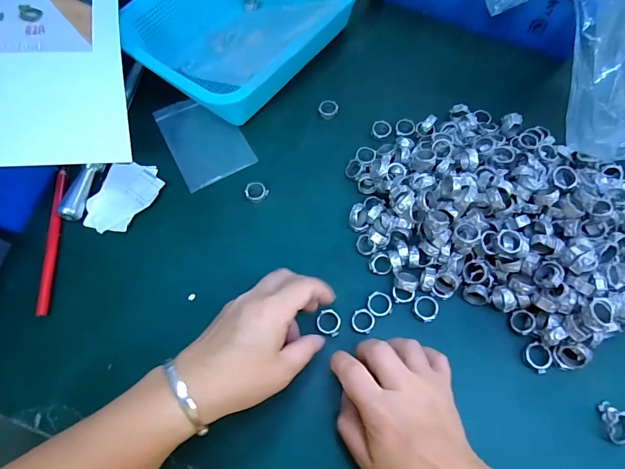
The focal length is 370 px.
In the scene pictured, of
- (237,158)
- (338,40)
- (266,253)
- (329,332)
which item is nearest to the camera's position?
(329,332)

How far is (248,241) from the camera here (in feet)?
1.242

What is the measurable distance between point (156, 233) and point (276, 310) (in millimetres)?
188

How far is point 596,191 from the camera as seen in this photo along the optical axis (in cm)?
33.8

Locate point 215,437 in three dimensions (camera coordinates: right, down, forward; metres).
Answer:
(-0.080, 0.169, 0.311)

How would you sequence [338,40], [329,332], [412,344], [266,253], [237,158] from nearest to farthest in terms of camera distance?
[412,344] → [329,332] → [266,253] → [237,158] → [338,40]

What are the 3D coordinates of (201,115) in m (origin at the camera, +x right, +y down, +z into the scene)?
(-0.130, -0.140, 0.440)

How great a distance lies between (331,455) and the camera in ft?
0.976

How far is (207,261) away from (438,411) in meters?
0.243

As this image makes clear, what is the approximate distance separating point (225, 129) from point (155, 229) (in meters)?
0.138

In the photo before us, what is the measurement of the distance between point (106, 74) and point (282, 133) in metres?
0.177

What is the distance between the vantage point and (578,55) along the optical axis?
15.27 inches

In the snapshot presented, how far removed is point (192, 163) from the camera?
41.1 cm

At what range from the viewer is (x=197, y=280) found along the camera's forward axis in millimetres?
362

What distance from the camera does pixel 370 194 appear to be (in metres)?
0.387

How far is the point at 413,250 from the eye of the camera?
0.348 m

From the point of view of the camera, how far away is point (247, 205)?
391 mm

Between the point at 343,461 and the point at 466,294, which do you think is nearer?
the point at 343,461

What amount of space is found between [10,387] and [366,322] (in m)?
0.317

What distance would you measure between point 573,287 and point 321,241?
0.221 m

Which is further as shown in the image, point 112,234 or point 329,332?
point 112,234

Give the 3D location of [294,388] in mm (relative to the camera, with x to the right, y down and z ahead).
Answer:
(-15, 133, 321)
